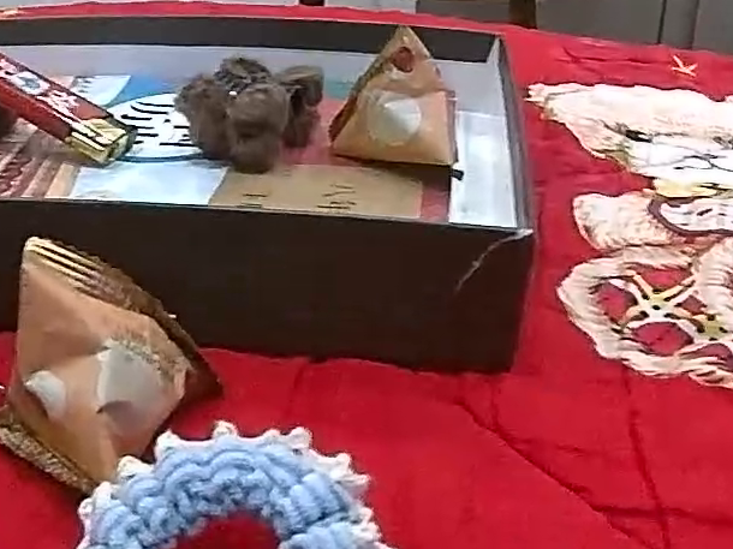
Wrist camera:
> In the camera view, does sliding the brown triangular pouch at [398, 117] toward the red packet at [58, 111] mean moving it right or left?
left
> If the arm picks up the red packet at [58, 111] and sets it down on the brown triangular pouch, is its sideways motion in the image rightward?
yes
